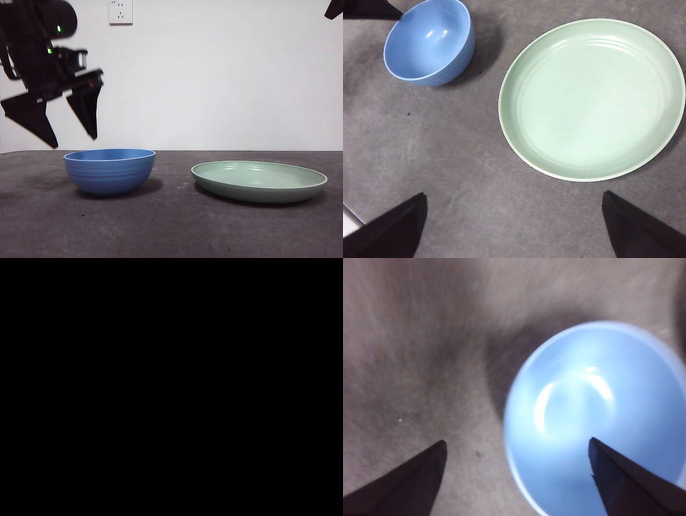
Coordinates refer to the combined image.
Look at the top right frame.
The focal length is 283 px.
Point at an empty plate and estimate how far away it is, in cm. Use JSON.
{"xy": [592, 98], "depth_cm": 33.4}
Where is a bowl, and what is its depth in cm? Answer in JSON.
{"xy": [431, 42], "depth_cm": 43.4}
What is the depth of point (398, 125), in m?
0.41
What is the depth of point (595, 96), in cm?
33.3
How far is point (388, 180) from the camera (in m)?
0.38
